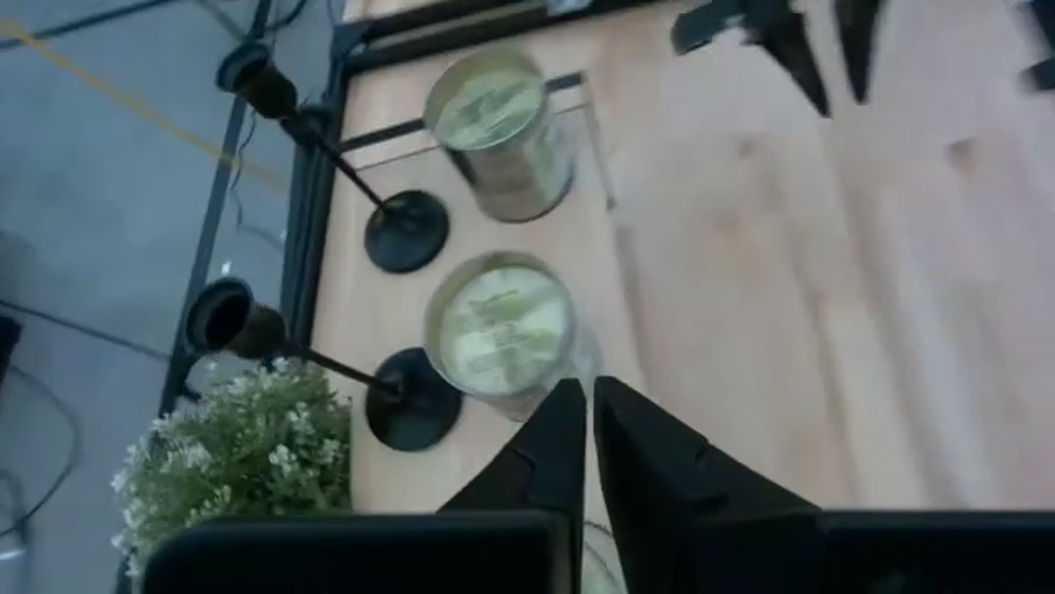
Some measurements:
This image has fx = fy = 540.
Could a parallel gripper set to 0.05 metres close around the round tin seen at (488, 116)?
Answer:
No.
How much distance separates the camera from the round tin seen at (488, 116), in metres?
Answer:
0.330
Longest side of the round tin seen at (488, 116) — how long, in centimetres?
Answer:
11.3
